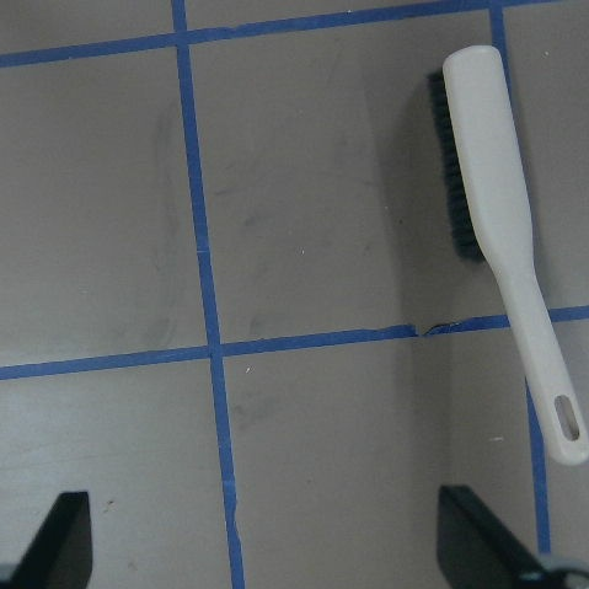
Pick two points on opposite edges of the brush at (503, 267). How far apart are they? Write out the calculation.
Physical span ~ 30.0 cm
Edges: (454, 53), (546, 448)
Span in the image = sqrt((546 - 454)**2 + (448 - 53)**2) = 406 px
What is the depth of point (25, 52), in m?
0.434
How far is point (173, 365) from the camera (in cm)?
44.0
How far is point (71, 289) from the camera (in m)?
0.439
